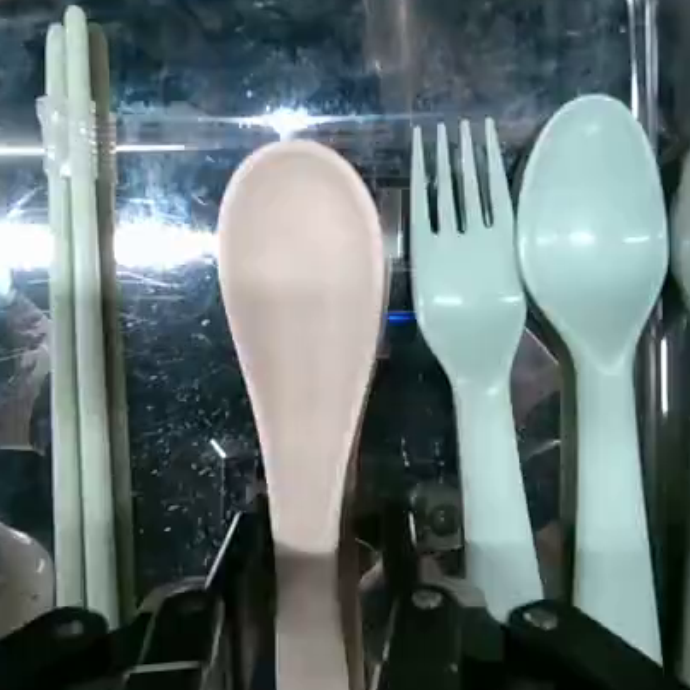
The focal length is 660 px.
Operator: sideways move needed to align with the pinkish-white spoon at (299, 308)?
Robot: Left: 5mm
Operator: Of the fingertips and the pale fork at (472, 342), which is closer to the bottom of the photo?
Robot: The fingertips
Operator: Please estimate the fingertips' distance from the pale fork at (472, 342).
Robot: 58mm
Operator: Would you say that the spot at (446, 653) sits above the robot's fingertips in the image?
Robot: No
